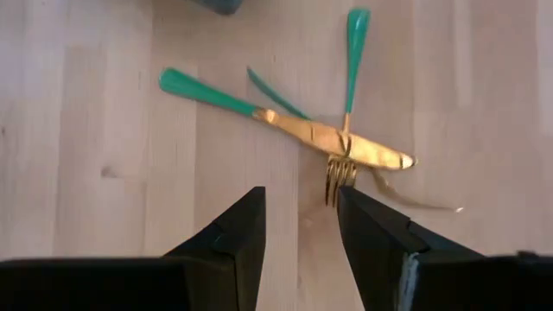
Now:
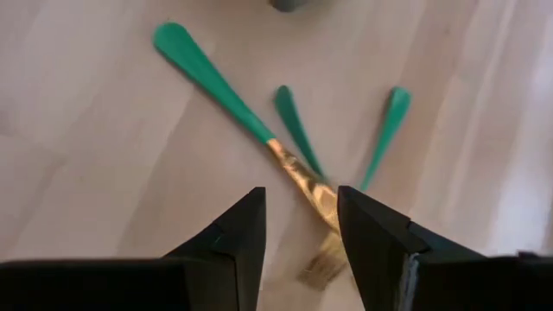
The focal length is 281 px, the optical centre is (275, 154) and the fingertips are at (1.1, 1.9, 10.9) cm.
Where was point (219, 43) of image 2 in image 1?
[199, 64]
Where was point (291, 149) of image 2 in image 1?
[278, 110]
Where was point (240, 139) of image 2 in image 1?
[239, 123]
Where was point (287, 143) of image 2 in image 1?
[272, 108]
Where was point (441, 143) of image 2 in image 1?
[424, 34]
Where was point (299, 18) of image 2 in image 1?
[243, 12]
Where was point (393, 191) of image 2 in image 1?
[387, 101]
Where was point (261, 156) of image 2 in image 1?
[258, 126]
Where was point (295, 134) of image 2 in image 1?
[272, 96]
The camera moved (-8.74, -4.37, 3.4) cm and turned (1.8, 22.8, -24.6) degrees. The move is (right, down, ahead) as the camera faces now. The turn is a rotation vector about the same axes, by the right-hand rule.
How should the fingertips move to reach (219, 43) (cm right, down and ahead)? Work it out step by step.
Match in image 1: (199, 64)
Lens distortion: small
Corrected for the turn = (199, 64) rotated by (-1.8, -22.8, 24.6) degrees = (118, 5)
Shift in x = 118 − 219 = -101 px
Pixels from centre = 118 − 275 = -157 px
Depth = (focal length × move right − pixels from centre × move ahead) / shift = (281 × (-8.74) − (-157) × 3.4) / (-101) = (-2455.94 − (-533.8)) / (-101) = -1922.14 / (-101) = 19.0 cm
Right of the camera = (x − centre x) × depth / focal length = (219 − 275) × 19.0 / 281 = -3.8 cm
Down from the camera = (y − centre y) × depth / focal length = (43 − 154) × 19.0 / 281 = -7.5 cm
From the fingertips = (right, down, depth) − fingertips = (-3.8, -7.5, 19.0) − (1.1, 1.9, 10.9) = (-4.9, -9.4, 8.1) cm
Is that point where the fingertips would close? no
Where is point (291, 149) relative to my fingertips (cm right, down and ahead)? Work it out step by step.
Match in image 1: (278, 110)
Lens distortion: small
Corrected for the turn = (278, 110) rotated by (-1.8, -22.8, 24.6) degrees = (183, 97)
Shift in x = 183 − 291 = -108 px
Pixels from centre = 183 − 275 = -92 px
Depth = (focal length × move right − pixels from centre × move ahead) / shift = (281 × (-8.74) − (-92) × 3.4) / (-108) = (-2455.94 − (-312.8)) / (-108) = -2143.14 / (-108) = 19.8 cm
Right of the camera = (x − centre x) × depth / focal length = (291 − 275) × 19.8 / 281 = 1.1 cm
Down from the camera = (y − centre y) × depth / focal length = (149 − 154) × 19.8 / 281 = -0.4 cm
From the fingertips = (right, down, depth) − fingertips = (1.1, -0.4, 19.8) − (1.1, 1.9, 10.9) = (0.0, -2.3, 8.9) cm
Is that point where the fingertips would close? no
